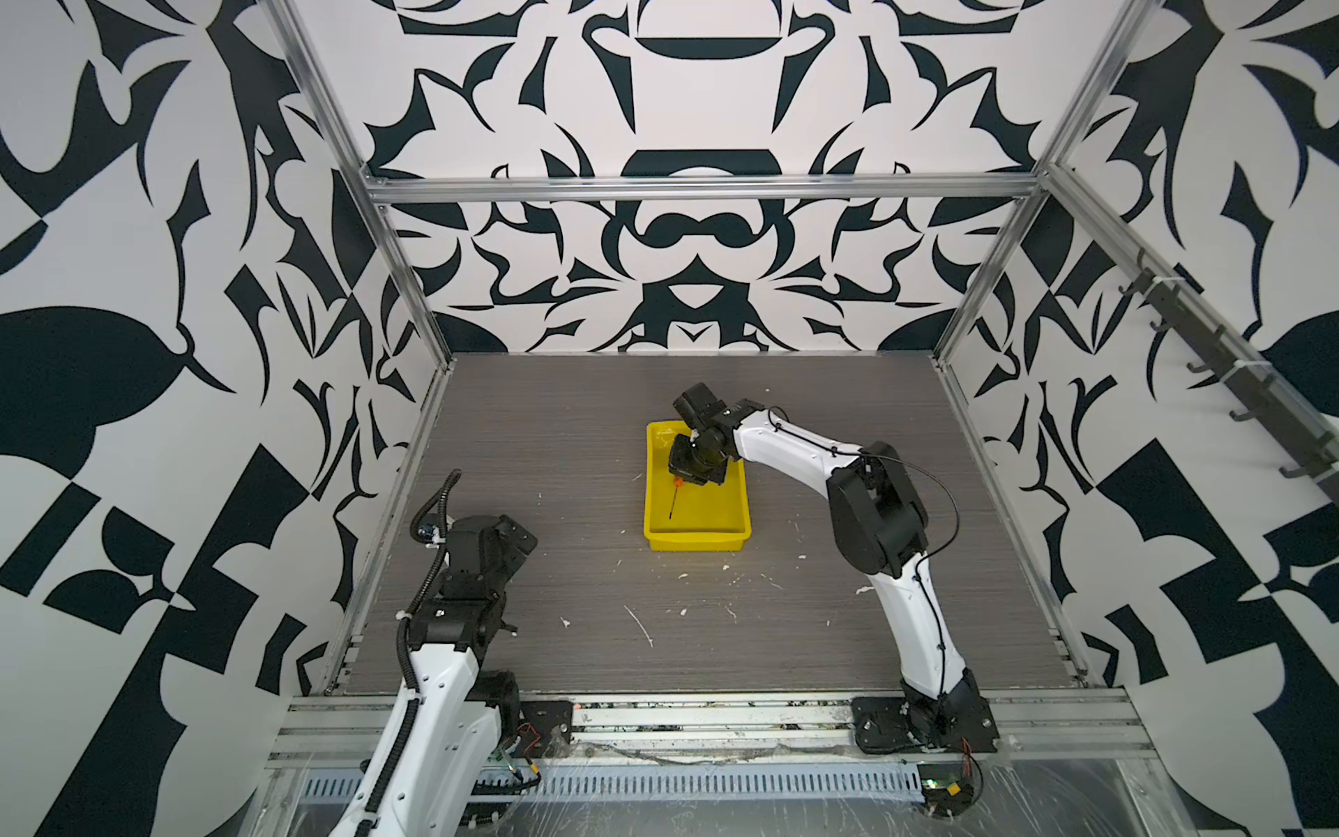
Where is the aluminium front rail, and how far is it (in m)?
(1042, 727), 0.772 m
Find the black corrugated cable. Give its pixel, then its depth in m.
(409, 679), 0.518 m
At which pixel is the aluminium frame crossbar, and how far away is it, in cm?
(1012, 187), 96.5 cm
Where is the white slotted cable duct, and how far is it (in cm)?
(816, 782), 71.6 cm
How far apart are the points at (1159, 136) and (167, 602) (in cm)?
137.8
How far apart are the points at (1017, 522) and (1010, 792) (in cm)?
48.1
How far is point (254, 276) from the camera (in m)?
0.720
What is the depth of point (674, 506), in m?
0.949
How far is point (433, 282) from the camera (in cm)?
112.6
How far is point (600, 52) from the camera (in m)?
0.803
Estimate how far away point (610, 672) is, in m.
0.811
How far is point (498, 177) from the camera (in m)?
0.952
